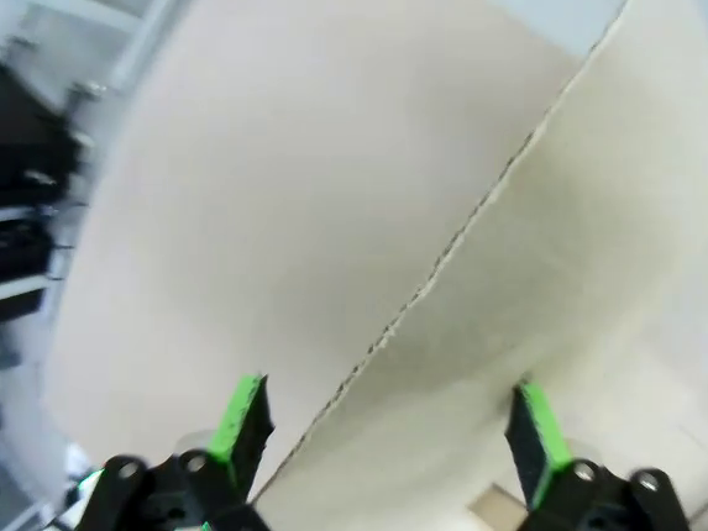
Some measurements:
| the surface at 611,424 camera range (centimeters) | 26.6 |
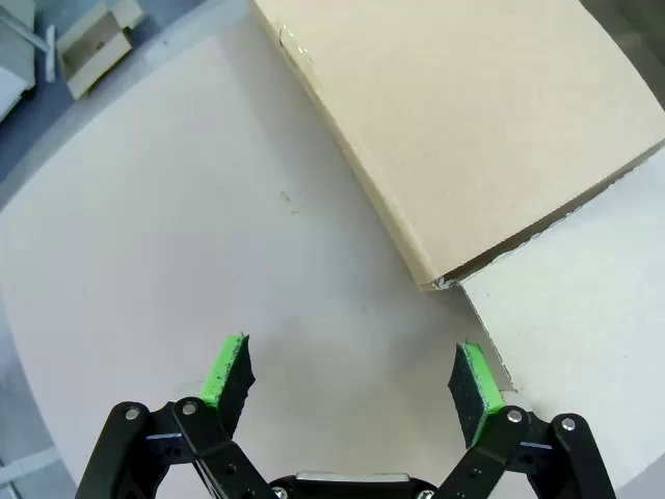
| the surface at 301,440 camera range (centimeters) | 23.5 |
